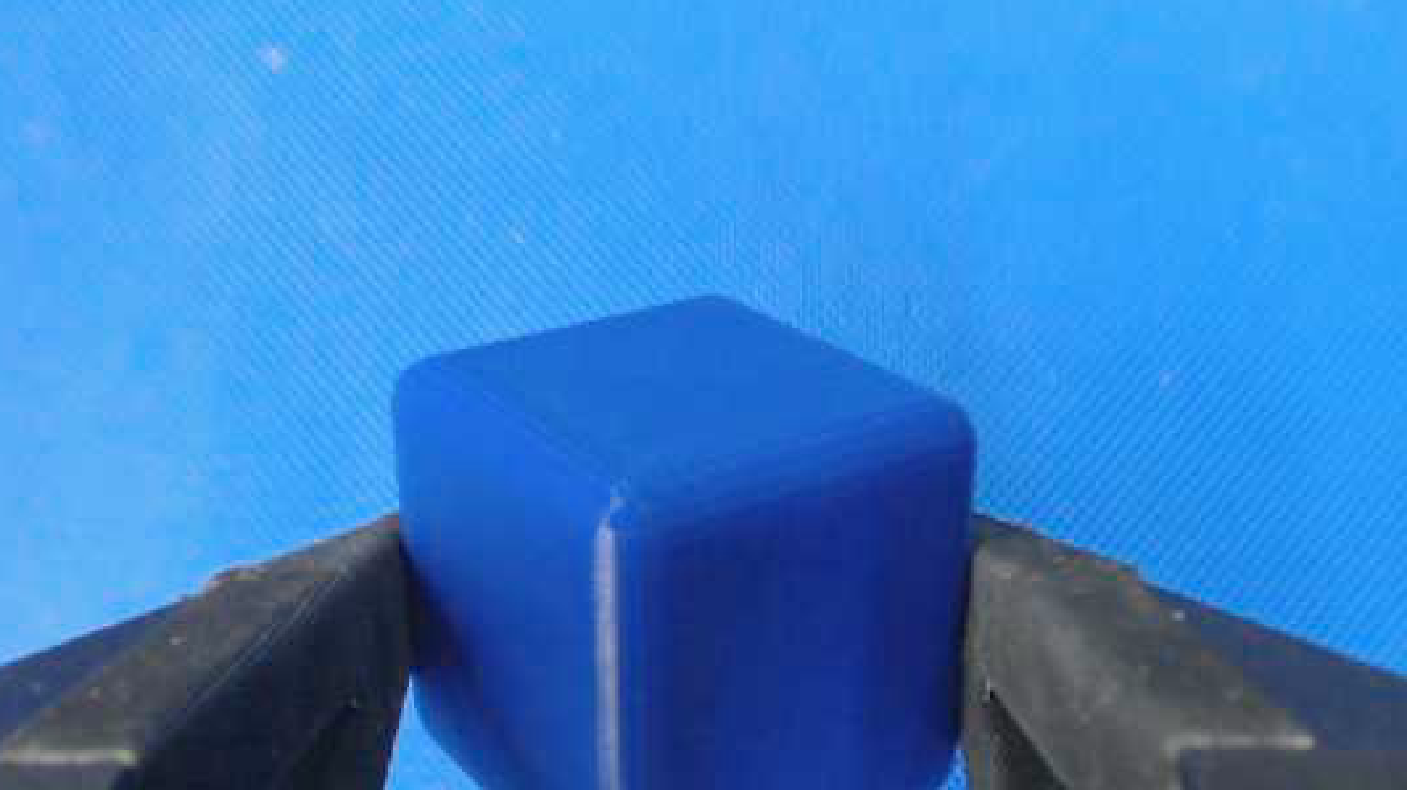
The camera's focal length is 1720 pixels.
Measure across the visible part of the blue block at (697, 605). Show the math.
Real size ≈ 4.4 cm
Endpoints: (419, 636), (964, 577)
Apparent size = √((964 - 419)² + (636 - 577)²) = 548 px
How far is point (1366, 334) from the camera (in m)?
0.216
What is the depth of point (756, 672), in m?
0.114
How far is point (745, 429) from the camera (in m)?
0.115
